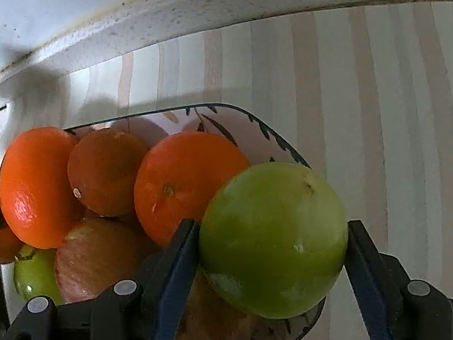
Input: A person stands opposite the camera, facing it. Is 'reach right from the green fruit near (273, 233)' the right advice for getting the orange near (39, 205)?
Output: Yes
Input: Going straight to the orange near (39, 205) from the green fruit near (273, 233), does the wrist move toward the image's right or left side?
Output: Left
Input: If this scene were split into depth-ordered layers for compositing, would the layer for the green fruit near (273, 233) sit above the layer for the orange near (39, 205)?
Output: Yes
